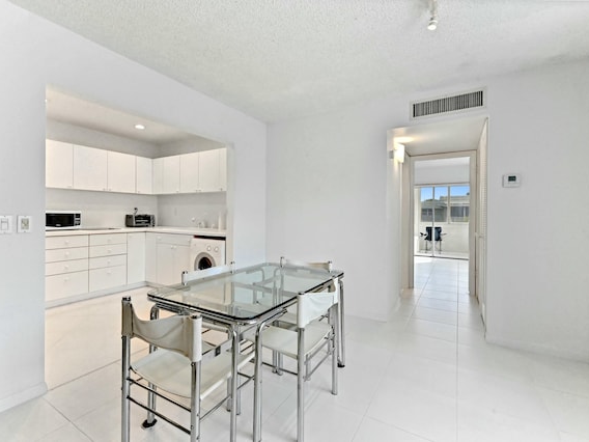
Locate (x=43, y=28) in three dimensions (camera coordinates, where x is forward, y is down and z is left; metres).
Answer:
(1.90, -1.28, 1.68)

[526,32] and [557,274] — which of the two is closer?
[526,32]

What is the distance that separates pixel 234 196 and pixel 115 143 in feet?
8.80

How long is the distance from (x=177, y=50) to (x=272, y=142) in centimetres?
194

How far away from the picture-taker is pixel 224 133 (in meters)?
3.45

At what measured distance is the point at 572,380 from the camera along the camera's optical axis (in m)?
2.18

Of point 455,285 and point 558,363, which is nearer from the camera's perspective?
point 558,363

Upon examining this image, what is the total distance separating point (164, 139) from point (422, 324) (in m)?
4.87

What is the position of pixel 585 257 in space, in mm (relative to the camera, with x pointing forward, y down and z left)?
(2476, 304, -2397)

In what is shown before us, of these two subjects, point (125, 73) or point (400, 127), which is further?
point (400, 127)

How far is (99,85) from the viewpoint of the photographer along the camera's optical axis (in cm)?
221

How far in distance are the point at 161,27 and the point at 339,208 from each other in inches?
98.6

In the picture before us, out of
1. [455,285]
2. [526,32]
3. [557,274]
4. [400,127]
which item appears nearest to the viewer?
[526,32]

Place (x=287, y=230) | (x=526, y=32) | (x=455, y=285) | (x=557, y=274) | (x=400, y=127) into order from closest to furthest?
(x=526, y=32)
(x=557, y=274)
(x=400, y=127)
(x=287, y=230)
(x=455, y=285)

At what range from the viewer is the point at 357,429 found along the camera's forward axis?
5.42 feet

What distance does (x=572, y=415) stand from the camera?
179 centimetres

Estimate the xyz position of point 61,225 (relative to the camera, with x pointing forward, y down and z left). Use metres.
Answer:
(3.98, 0.06, 3.24)

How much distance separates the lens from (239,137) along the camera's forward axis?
12.1ft

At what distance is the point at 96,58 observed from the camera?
2188 mm

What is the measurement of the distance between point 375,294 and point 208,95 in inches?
115

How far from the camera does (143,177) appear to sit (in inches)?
194

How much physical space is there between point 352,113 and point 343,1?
1791 mm

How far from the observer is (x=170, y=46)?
2226 millimetres
